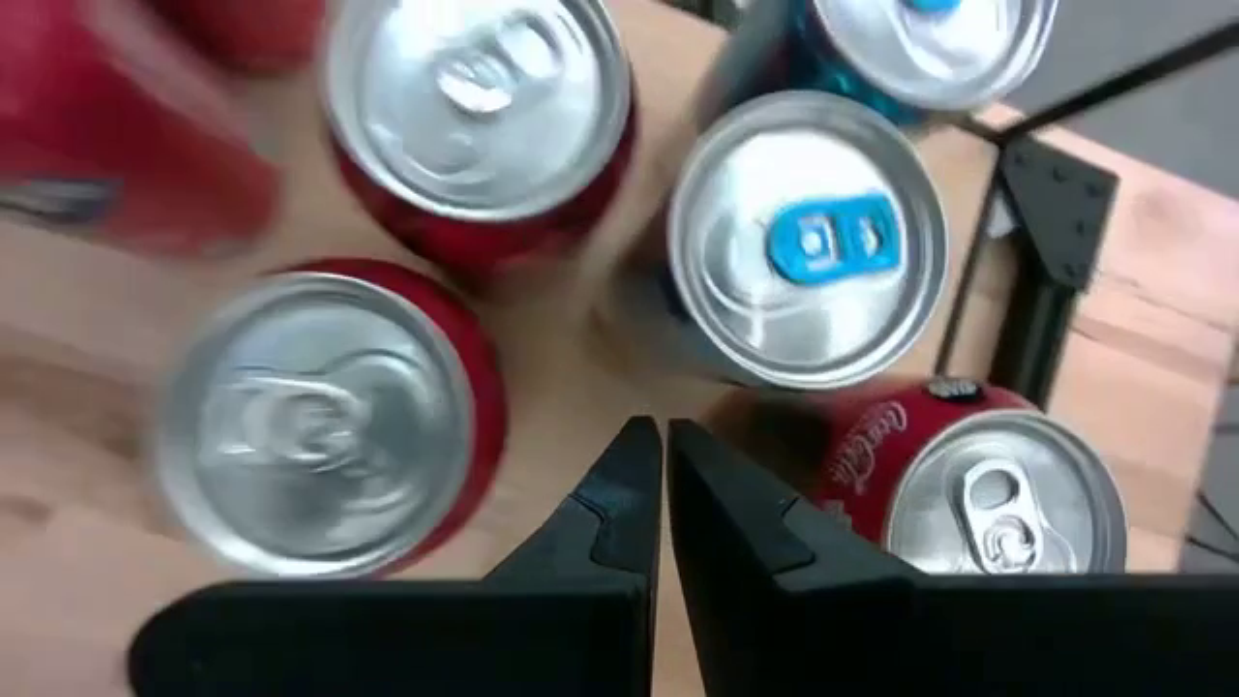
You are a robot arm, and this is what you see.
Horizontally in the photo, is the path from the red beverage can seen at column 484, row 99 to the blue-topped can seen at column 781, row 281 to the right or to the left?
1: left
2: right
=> 2
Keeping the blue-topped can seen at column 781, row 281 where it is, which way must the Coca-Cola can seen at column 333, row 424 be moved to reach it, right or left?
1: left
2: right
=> 2
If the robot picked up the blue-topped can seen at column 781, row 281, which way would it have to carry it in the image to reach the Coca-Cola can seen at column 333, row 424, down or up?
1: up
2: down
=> 2
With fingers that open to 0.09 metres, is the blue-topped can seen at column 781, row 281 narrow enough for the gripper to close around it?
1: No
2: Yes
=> 2
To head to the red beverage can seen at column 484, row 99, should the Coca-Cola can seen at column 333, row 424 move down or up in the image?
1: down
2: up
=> 2
